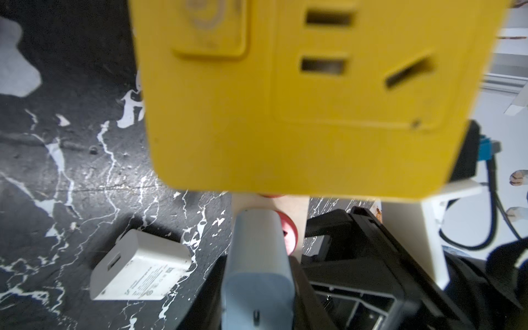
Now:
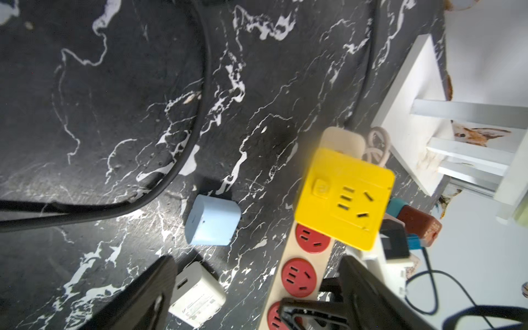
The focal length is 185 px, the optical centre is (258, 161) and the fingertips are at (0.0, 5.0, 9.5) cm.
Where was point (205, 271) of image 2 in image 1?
[151, 238]
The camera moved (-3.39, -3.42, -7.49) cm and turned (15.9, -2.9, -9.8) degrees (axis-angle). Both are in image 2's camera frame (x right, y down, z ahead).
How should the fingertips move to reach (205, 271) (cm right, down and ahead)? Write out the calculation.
Match in image 1: (151, 238)
Lens distortion: small
Corrected for the turn = (151, 238) rotated by (-15.9, 2.9, 9.8) degrees = (130, 281)
Disparity in x = 130 - 205 = -75 px
Pixels from centre = 130 - 258 = -128 px
Depth = (focal length · move right - pixels from centre · move ahead) / disparity = (185 · (-3.39) - (-128) · (-7.49)) / (-75) = (-627.15 - 958.72) / (-75) = -1585.87 / (-75) = 21.1 cm
Right of the camera ≈ -6.0 cm
Down from the camera ≈ 11.7 cm
From the fingertips = (right, down, depth) - fingertips = (-6.0, 11.7, 21.1) - (0.0, 5.0, 9.5) = (-6.0, 6.7, 11.6) cm
Between the fingers? no
